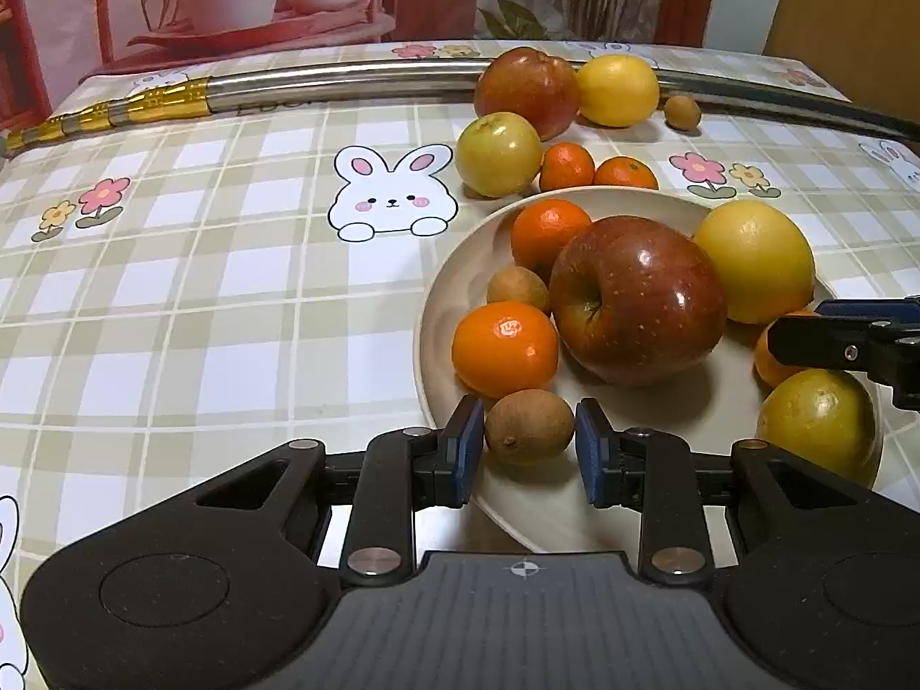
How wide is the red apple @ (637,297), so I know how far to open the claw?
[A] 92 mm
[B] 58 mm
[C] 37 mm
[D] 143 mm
B
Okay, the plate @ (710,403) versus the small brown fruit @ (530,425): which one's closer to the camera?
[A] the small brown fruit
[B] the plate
A
